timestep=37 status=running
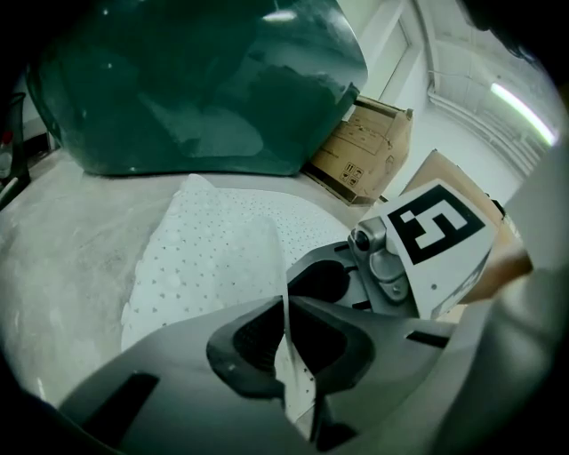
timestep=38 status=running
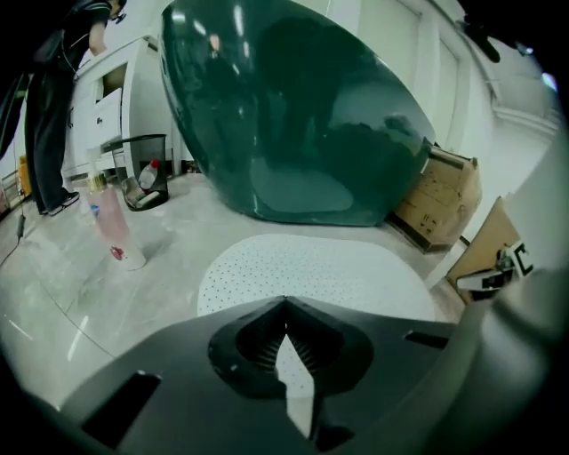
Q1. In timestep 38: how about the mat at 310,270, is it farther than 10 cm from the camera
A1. yes

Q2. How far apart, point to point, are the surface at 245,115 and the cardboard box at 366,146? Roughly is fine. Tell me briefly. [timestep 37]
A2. Approximately 56 cm.

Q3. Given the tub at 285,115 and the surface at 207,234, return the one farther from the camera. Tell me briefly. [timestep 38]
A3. Probably the surface at 207,234.

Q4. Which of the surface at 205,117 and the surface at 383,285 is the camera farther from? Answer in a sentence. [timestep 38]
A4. The farther one is the surface at 383,285.

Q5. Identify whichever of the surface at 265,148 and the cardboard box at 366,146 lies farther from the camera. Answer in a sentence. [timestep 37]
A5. My answer is the cardboard box at 366,146.

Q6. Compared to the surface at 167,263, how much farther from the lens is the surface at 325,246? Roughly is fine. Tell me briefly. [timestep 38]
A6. Estimated 17 cm.

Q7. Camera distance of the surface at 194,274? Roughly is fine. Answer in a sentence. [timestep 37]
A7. The depth is 13 cm.

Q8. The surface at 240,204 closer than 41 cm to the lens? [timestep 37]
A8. yes

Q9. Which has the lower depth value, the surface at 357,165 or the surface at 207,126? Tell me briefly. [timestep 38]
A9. The surface at 207,126, I think.

